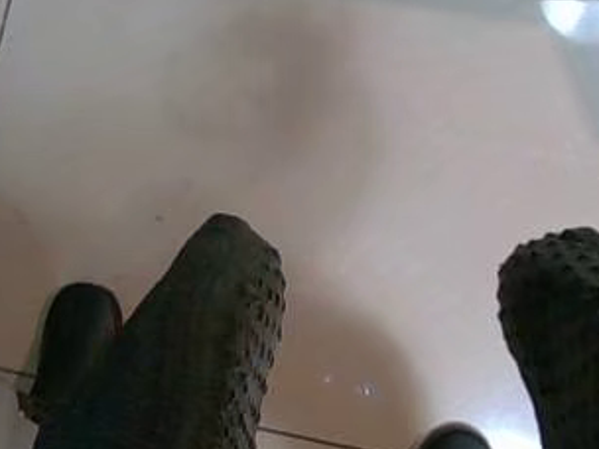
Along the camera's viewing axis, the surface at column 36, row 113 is 74 cm out.
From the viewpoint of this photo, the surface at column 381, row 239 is 68 cm away.
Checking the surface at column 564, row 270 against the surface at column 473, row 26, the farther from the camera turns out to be the surface at column 473, row 26.
